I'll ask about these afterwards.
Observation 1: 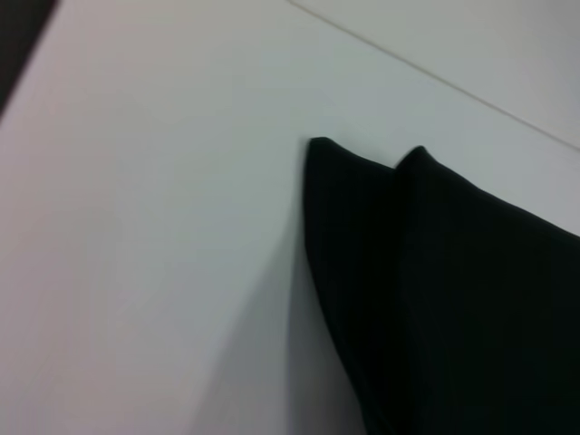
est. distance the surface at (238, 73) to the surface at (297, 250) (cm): 11.1
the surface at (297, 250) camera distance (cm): 27.1
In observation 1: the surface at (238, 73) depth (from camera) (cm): 31.3
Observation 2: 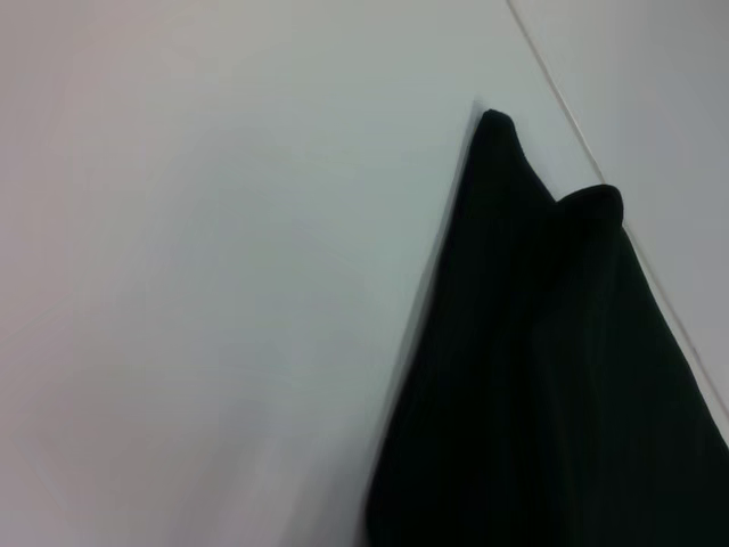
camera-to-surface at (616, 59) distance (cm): 40.9
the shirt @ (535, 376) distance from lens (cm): 23.0
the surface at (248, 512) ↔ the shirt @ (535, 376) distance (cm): 11.1
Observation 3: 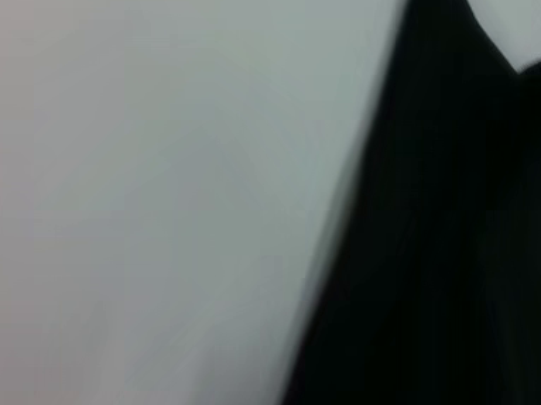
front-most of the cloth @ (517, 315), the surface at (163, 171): surface at (163, 171)
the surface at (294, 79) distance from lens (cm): 22.3
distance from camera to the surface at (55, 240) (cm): 16.5
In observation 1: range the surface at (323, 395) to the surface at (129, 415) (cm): 8.4
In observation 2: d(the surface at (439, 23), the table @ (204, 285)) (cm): 15.3
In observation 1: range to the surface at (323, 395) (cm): 23.8
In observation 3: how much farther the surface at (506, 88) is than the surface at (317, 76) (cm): 5.6
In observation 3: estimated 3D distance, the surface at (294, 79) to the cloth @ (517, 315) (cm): 9.3
